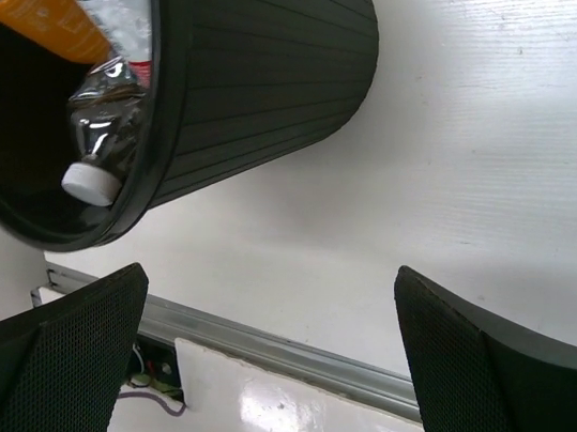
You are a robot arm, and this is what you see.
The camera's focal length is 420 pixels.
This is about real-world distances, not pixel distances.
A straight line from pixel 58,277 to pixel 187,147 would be 77.9 cm long.
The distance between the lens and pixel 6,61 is 29.7 cm.
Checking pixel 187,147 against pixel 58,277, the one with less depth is pixel 187,147.
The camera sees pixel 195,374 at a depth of 62.7 cm.
